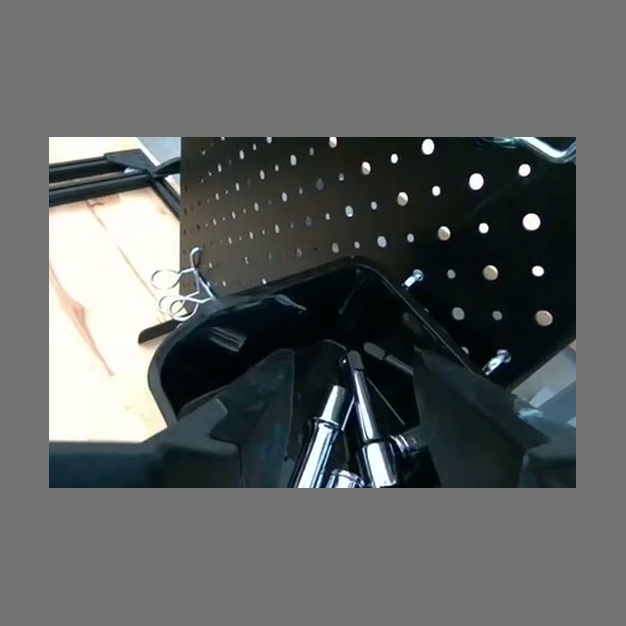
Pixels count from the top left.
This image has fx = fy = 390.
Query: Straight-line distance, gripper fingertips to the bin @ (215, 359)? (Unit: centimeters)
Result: Distance from the claw tips to the bin @ (215, 359) is estimated at 6.8 centimeters.
